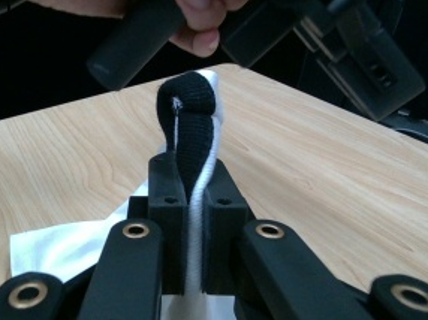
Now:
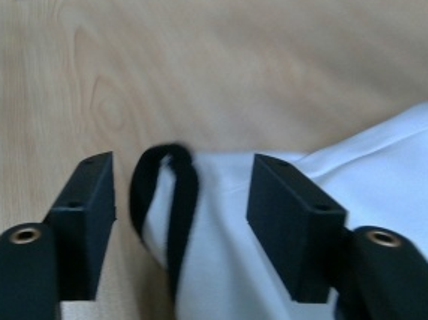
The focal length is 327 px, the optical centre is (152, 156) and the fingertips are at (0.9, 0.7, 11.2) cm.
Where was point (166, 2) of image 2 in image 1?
[32, 142]
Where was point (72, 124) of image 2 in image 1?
out of view
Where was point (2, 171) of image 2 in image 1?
out of view
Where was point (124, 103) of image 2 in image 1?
out of view
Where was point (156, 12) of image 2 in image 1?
[24, 150]
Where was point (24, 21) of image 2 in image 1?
out of view
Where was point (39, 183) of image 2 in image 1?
out of view
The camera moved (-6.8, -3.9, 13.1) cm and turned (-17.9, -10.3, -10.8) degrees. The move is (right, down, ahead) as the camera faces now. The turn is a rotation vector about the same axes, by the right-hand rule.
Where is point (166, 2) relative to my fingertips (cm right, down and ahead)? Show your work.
In image 1: (32, 142)
Lens distortion: small
Without the rotation = (32, 142) rotated by (17.9, 10.3, 10.8) degrees = (104, 20)
Disparity in x = 104 − 166 = -62 px
Pixels from centre = 104 − 152 = -48 px
Depth = (focal length × move right − pixels from centre × move ahead) ÷ disparity = (327 × (-6.8) − (-48) × 13.1) ÷ (-62) = (-2223.6 − (-628.8)) ÷ (-62) = -1594.8 ÷ (-62) = 25.7 cm
Right of the camera ≈ 1.2 cm
Down from the camera ≈ -12.2 cm
Offset = (right, down, depth) − fingertips = (1.2, -12.2, 25.7) − (0.9, 0.7, 11.2) = (0.3, -12.9, 14.5) cm
Between the fingers? no
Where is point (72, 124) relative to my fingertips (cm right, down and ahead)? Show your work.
In image 1: out of view, so can't triangulate
Estimated depth ≈ 17.8 cm
Right of the camera = (x − centre x) × depth ÷ focal length = (72 − 152) × 17.8 ÷ 327 = -4.4 cm
Down from the camera = (y − centre y) × depth ÷ focal length = (124 − 156) × 17.8 ÷ 327 = -1.7 cm
Offset = (right, down, depth) − fingertips = (-4.4, -1.7, 17.8) − (0.9, 0.7, 11.2) = (-5.3, -2.4, 6.6) cm
Between the fingers? no
